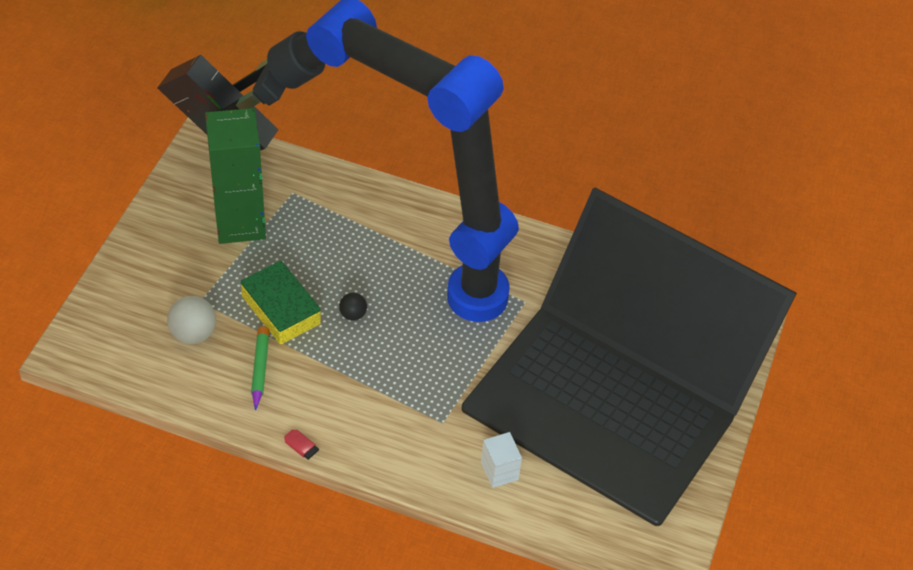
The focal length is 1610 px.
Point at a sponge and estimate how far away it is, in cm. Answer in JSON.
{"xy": [280, 302], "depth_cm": 224.3}
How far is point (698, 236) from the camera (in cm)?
331.4
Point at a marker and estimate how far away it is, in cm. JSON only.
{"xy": [259, 365], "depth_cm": 220.0}
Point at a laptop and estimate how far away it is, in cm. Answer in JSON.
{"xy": [633, 358], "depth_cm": 224.4}
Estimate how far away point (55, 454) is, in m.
2.918
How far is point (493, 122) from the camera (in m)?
3.485
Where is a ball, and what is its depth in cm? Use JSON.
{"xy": [353, 306], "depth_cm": 224.6}
